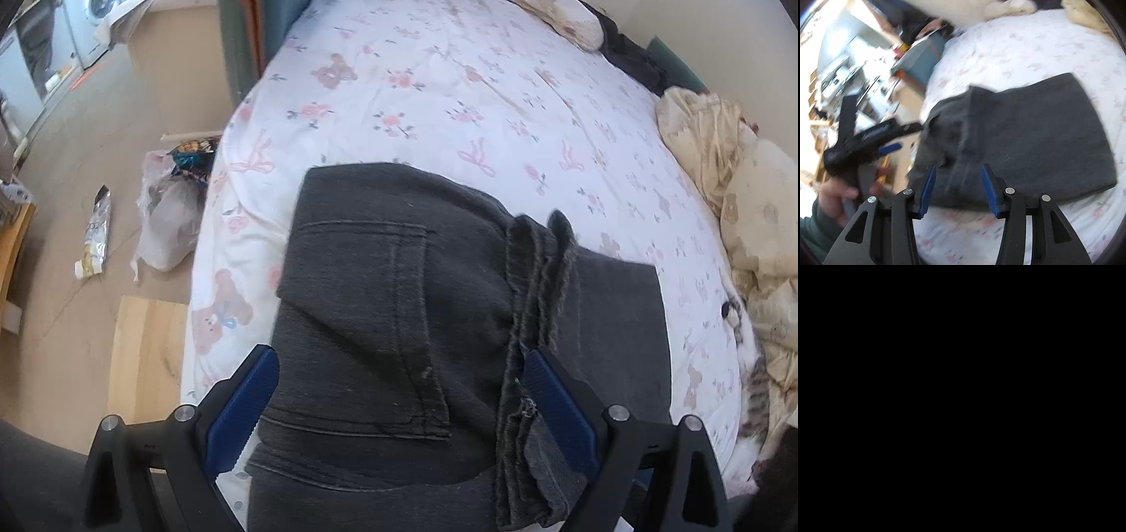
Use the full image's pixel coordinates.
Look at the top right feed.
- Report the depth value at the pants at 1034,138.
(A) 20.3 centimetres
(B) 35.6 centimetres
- A
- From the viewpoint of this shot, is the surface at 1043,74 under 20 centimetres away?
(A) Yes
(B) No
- B
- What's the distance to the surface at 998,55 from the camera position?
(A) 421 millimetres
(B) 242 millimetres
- A
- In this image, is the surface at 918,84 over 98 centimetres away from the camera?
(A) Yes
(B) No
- B
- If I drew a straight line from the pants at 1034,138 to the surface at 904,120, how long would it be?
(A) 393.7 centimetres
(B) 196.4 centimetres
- B
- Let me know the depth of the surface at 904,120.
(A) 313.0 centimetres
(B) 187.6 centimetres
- B
